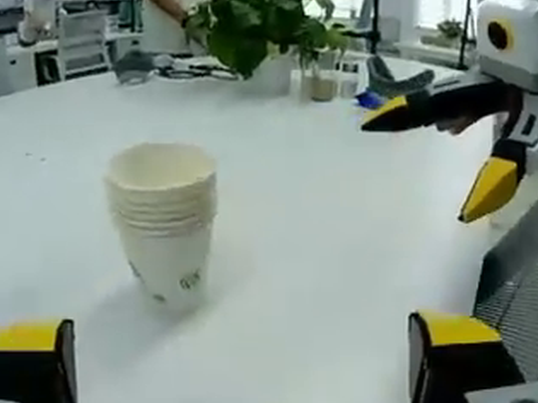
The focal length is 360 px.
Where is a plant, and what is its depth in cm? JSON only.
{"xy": [243, 23], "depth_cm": 77.2}
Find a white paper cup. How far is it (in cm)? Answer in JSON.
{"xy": [168, 262], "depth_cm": 22.4}
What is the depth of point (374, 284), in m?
0.29
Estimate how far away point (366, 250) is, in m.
0.33
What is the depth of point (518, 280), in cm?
24.5
